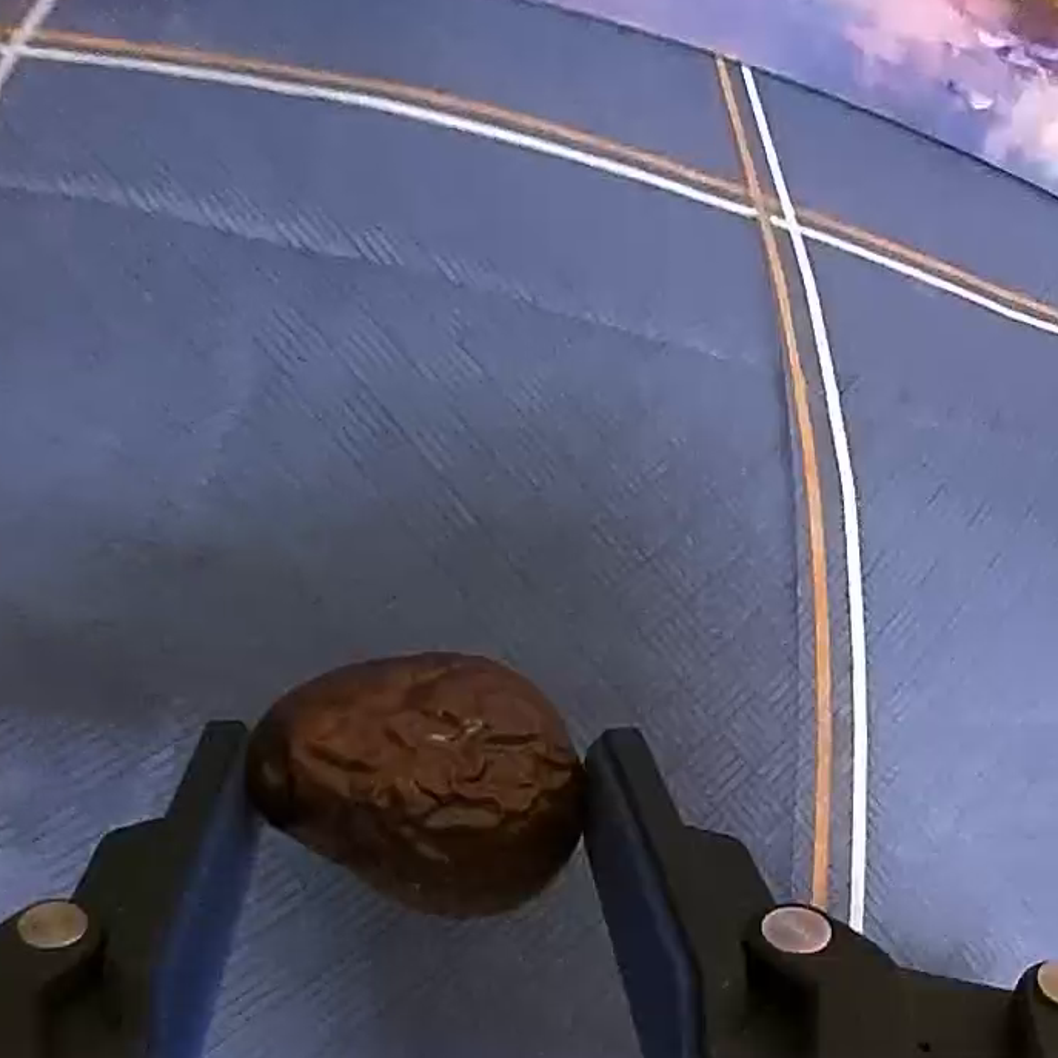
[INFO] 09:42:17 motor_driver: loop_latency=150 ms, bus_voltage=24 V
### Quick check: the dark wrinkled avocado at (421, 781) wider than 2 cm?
yes

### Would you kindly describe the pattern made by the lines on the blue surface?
Crossing orange and white stripes

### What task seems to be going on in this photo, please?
A gripper seems to be picking up or putting down a brown, wrinkled object.

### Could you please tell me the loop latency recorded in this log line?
The recorded loop latency is 150 ms.

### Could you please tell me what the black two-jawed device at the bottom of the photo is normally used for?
It is normally used for grasping and holding objects.

